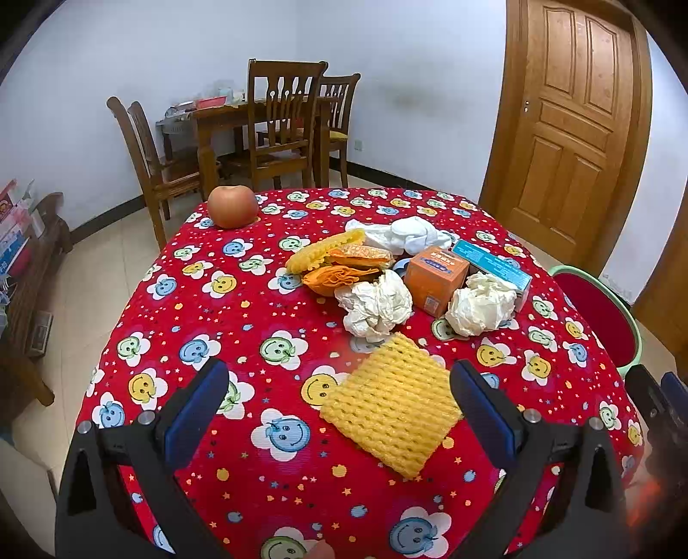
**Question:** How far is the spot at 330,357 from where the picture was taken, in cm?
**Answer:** Approximately 20.0 centimeters.

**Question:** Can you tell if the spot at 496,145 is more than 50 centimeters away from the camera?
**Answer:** Yep.

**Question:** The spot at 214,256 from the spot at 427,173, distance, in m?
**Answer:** Approximately 1.806 meters.

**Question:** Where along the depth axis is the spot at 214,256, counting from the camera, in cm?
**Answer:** Approximately 29.8 centimeters.

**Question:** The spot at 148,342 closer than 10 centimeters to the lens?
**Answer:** Nope.

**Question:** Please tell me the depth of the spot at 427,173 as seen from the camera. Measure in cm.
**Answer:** Approximately 173.0 centimeters.

